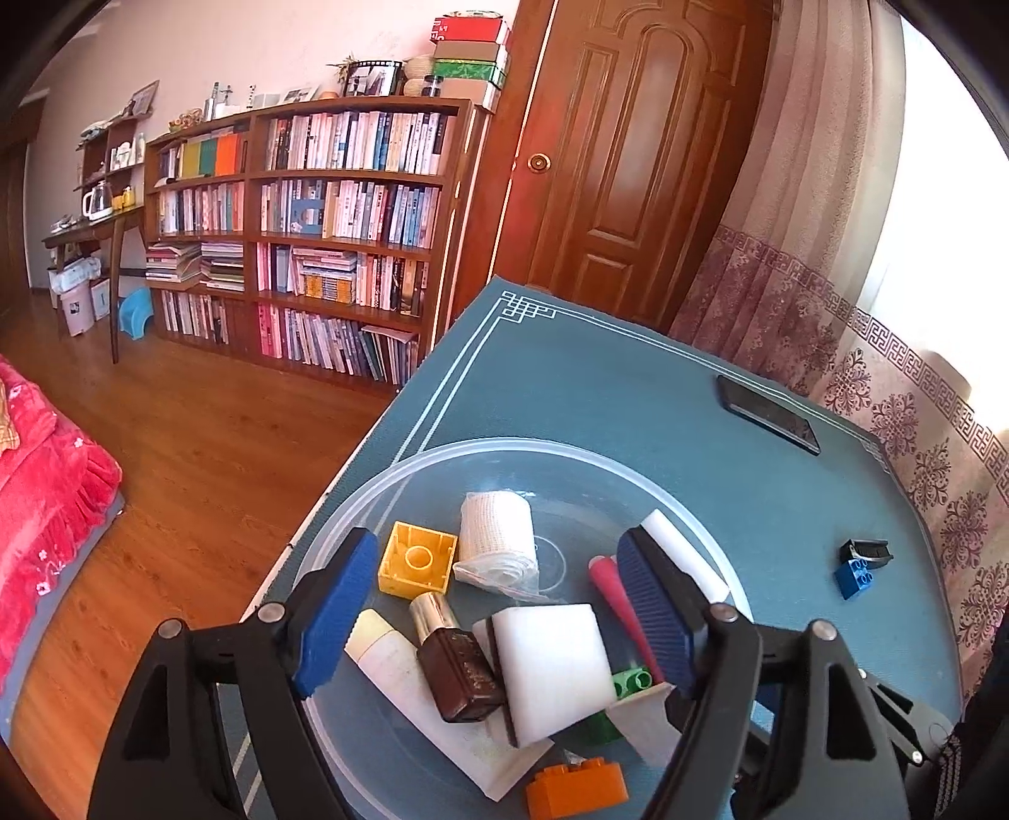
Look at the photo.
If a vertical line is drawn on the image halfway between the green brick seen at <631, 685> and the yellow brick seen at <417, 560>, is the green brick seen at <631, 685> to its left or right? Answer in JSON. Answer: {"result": "right"}
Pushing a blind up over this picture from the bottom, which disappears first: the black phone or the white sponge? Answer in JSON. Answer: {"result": "the white sponge"}
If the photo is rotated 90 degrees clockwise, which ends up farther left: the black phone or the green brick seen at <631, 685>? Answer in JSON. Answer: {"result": "the green brick"}
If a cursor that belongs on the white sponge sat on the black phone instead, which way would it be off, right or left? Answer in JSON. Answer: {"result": "right"}
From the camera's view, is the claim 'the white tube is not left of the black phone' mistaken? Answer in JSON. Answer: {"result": "yes"}
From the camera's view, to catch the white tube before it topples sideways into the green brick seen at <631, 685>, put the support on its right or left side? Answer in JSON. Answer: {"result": "right"}
